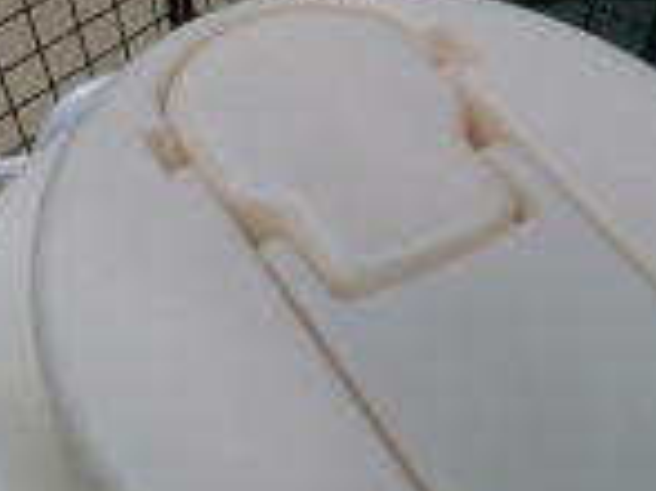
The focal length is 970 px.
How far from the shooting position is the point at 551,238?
74mm

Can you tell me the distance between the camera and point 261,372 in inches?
2.56

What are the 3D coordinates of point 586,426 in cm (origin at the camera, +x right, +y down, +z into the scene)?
(1.7, 1.2, 6.4)

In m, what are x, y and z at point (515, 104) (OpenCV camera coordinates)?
(0.016, -0.012, 0.084)

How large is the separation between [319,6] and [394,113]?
1.6 centimetres

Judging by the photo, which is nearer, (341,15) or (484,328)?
(484,328)

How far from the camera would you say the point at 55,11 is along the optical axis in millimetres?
390

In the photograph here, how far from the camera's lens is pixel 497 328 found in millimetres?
68

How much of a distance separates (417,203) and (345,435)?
0.021 meters

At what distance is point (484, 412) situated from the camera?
0.209 ft

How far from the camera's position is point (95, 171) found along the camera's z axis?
7.6 cm

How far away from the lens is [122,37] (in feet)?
1.223

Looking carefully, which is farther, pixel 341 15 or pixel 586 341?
pixel 341 15

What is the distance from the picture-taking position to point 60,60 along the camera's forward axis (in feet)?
1.219

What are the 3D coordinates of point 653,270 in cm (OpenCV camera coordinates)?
(2.5, 0.2, 7.4)

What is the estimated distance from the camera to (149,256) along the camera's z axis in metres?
0.071

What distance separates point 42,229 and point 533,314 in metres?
0.037

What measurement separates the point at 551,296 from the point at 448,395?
0.039ft

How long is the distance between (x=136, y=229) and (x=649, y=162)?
0.139ft
